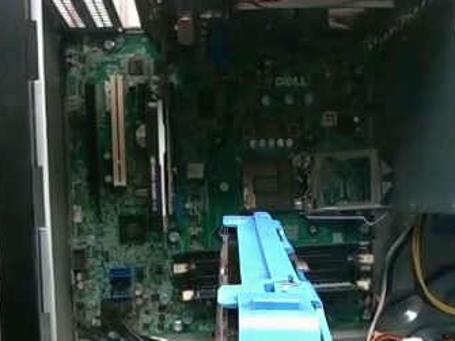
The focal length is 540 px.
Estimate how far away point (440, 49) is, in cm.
33.1
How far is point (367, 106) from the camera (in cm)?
44.3
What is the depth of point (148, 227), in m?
0.432
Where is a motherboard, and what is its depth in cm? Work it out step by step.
Position in the image: (181, 146)
Edges: (71, 186), (381, 176)
Size in the image = sqrt((381 - 71)**2 + (186 - 176)**2) = 310 px
True size ~ 24.4 cm
Depth = focal length * true size / size in the image = 540 * 24.4 / 310 = 42.5 cm
